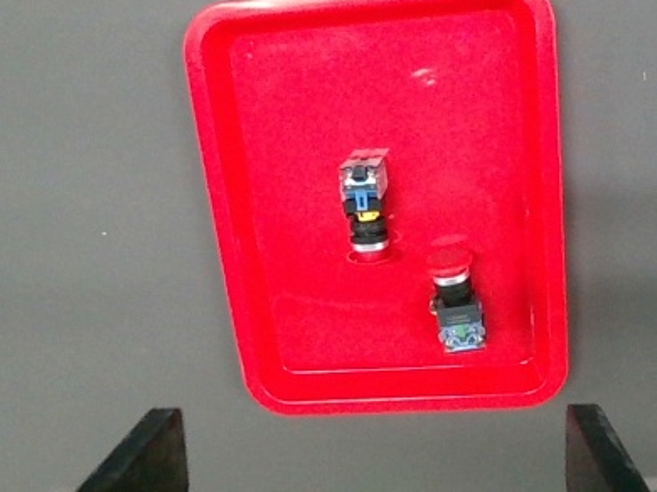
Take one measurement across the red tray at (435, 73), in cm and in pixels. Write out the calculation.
Actual size ≈ 26.4 cm
Opposite edges: (216, 221), (560, 184)
Apparent size = √((560 − 216)² + (221 − 184)²) = 346 px
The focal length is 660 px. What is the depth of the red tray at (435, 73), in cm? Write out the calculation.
Distance from the camera = focal length × actual size ÷ apparent size = 660 × 26.4 ÷ 346 = 50.4 cm
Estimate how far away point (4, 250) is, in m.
0.56
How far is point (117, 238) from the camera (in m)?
0.55
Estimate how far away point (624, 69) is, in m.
0.47
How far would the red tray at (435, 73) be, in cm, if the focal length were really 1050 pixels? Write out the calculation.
Distance from the camera = focal length × actual size ÷ apparent size = 1050 × 26.4 ÷ 346 = 80.1 cm
